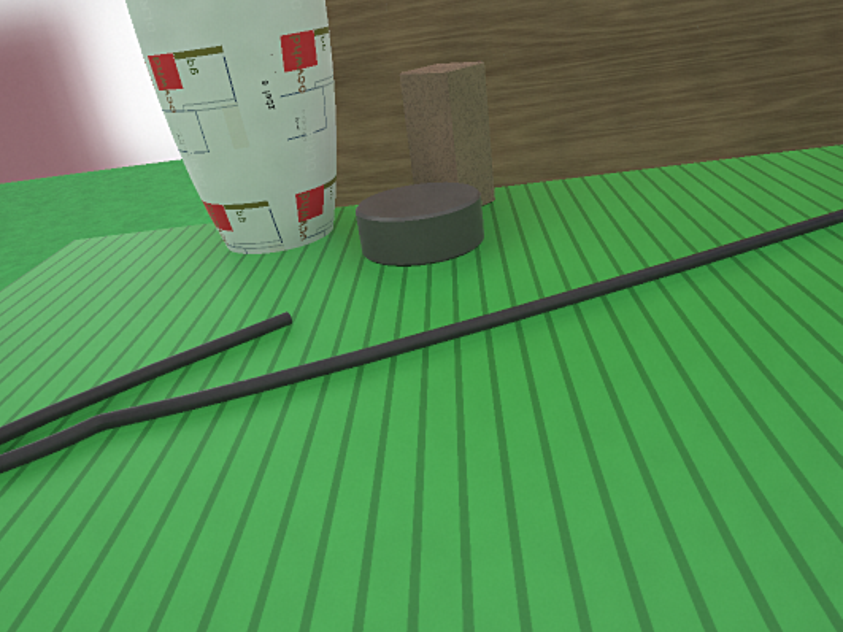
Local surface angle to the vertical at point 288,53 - 4 deg
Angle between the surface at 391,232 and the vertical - 0 deg
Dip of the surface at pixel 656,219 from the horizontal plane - 0 deg
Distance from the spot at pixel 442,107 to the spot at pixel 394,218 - 8.3 cm
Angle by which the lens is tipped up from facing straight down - 66 deg
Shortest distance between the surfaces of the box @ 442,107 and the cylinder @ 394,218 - 1.5 cm
